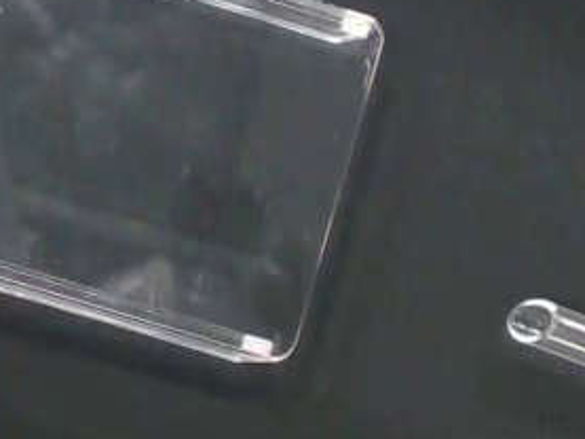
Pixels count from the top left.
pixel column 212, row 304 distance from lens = 0.305m
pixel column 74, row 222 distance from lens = 0.308m
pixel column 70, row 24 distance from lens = 0.327m
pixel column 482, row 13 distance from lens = 0.344m
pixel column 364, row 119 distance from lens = 0.328m
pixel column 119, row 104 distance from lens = 0.320m
